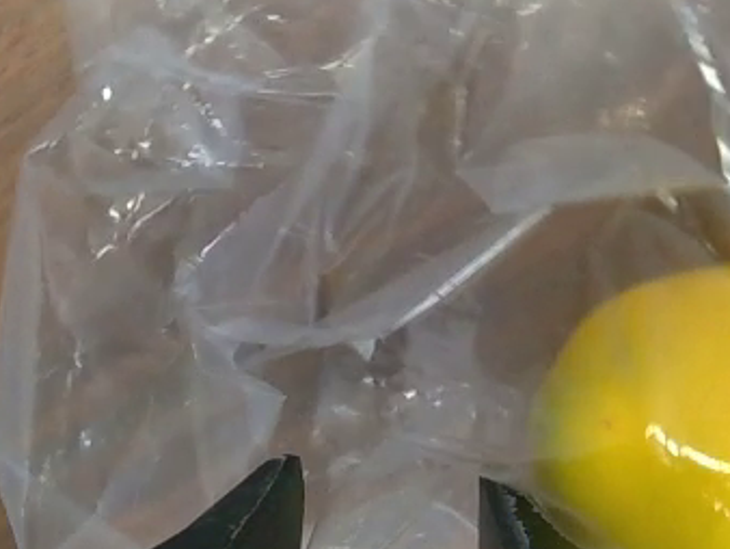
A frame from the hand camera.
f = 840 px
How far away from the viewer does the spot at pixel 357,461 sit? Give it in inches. That's 6.9 inches.
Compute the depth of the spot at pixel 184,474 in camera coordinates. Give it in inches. Around 7.0 inches.
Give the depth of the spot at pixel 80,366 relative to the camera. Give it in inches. 6.7 inches, roughly.
